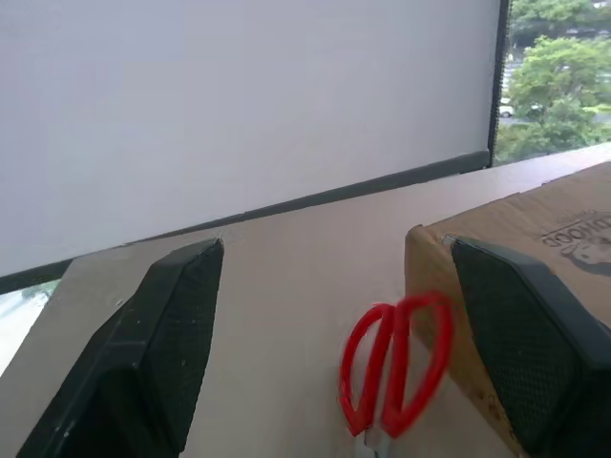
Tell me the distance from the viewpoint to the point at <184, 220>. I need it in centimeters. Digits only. 56.8
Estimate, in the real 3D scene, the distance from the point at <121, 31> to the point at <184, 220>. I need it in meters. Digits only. 0.260
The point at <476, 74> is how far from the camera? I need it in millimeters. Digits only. 555
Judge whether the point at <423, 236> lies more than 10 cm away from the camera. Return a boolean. true
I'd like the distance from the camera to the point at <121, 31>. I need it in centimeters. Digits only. 46.0
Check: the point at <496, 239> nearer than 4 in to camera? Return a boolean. false
